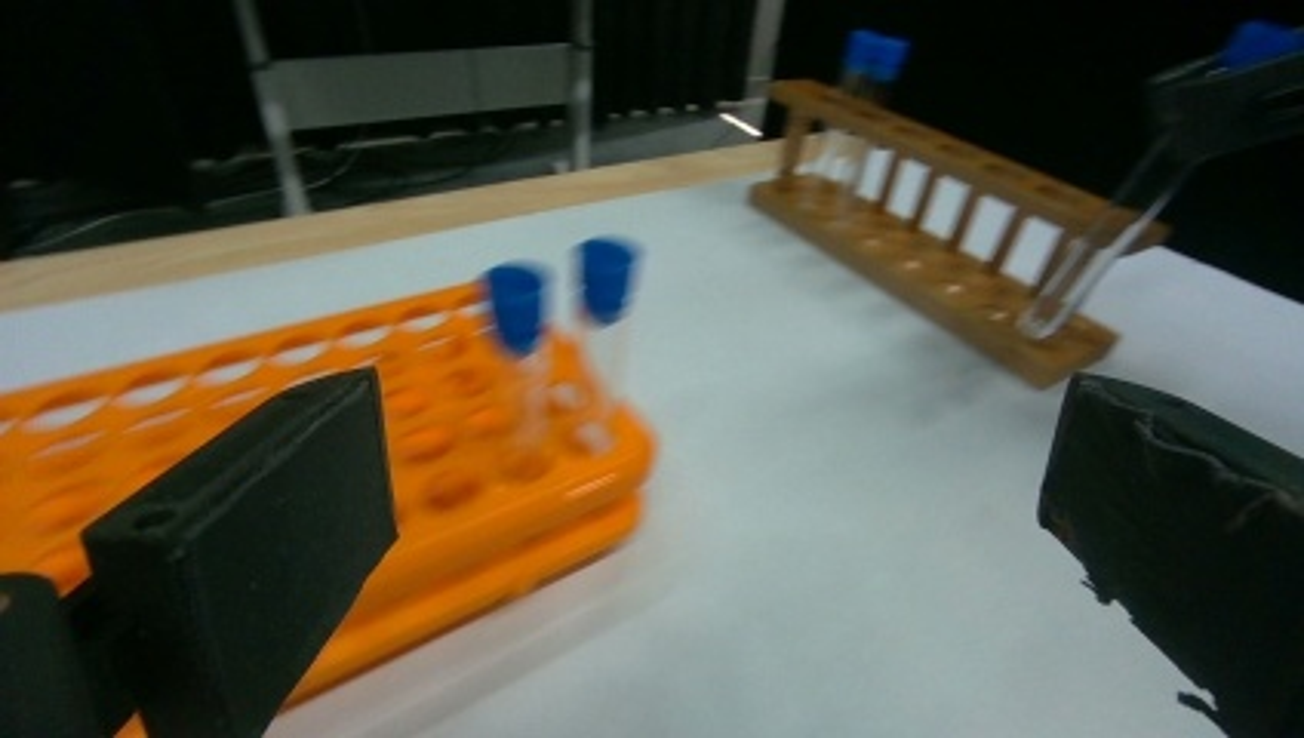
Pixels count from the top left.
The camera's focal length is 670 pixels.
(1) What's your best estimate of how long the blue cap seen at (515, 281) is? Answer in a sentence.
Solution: The object referred to as the blue cap seen at (515, 281) is roughly 2.1 centimetres long.
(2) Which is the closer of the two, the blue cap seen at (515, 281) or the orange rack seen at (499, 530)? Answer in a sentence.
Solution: Of the blue cap seen at (515, 281) and the orange rack seen at (499, 530), the shallower in depth is the blue cap.
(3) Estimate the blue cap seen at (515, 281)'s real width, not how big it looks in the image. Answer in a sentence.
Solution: The width across the blue cap seen at (515, 281) works out to 1.1 centimetres.
